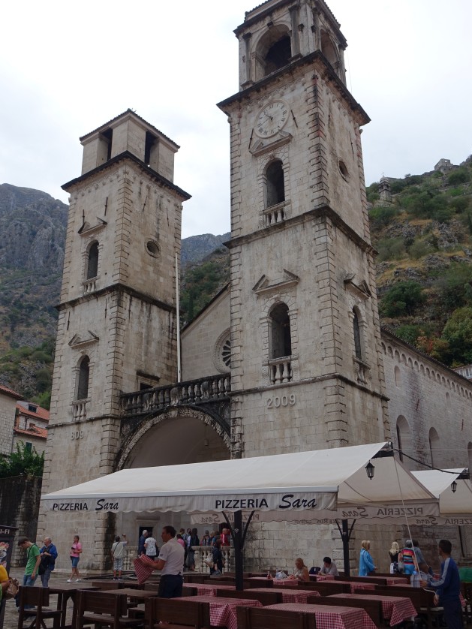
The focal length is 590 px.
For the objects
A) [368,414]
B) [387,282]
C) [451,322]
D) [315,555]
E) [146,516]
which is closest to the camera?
[315,555]

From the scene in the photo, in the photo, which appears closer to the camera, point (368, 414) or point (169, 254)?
point (368, 414)

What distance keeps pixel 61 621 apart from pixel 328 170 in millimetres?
15410

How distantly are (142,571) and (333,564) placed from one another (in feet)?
18.7

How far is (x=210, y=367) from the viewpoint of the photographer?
78.0 feet

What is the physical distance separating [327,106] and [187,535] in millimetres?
15418

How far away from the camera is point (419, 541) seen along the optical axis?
830 inches

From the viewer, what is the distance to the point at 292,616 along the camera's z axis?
20.0ft

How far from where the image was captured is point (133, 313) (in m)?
23.9

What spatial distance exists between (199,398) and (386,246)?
6339 centimetres

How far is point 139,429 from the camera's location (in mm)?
20930

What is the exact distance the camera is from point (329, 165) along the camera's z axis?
65.6 feet

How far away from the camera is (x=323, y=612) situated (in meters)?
6.22

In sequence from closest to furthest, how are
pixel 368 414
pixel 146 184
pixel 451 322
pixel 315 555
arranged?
pixel 315 555, pixel 368 414, pixel 146 184, pixel 451 322

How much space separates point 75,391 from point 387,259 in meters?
60.1

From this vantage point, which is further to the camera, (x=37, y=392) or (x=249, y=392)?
(x=37, y=392)

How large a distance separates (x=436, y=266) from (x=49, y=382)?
50.9 m

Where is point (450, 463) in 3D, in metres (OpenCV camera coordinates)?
(9.91, 6.88, 27.12)

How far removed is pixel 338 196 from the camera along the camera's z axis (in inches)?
797

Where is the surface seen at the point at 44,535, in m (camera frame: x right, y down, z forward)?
(-7.12, 8.22, 21.58)

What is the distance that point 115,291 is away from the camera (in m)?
23.5

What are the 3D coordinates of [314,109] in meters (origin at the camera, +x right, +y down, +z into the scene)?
(2.67, -6.95, 20.17)
